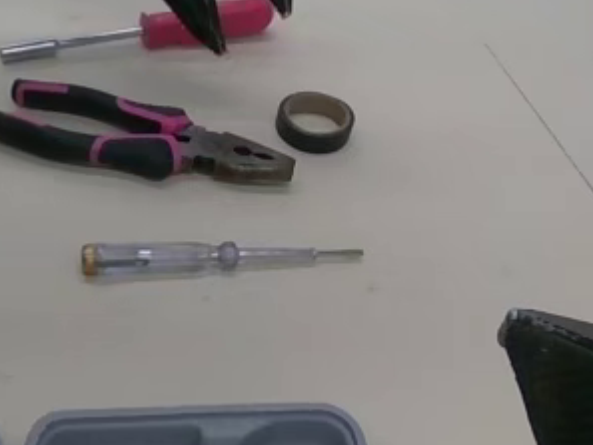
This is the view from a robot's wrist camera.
greater camera distance (the surface at (x=230, y=290), the surface at (x=314, y=422)) ... surface at (x=230, y=290)
greater camera distance (the surface at (x=60, y=422), the surface at (x=562, y=186)) ... surface at (x=562, y=186)
greater camera distance (the surface at (x=160, y=20), the surface at (x=72, y=204)) ... surface at (x=160, y=20)
lens-to-surface at (x=284, y=406) distance (millimetres) ... 285
the surface at (x=72, y=204) to the surface at (x=160, y=20) straight line (millimetres) ... 145
point-to-point distance the surface at (x=60, y=422)–the surface at (x=562, y=186) (millimetres) ... 307
Euclidean the surface at (x=284, y=406)–the surface at (x=314, y=422) (millimetres) ... 12
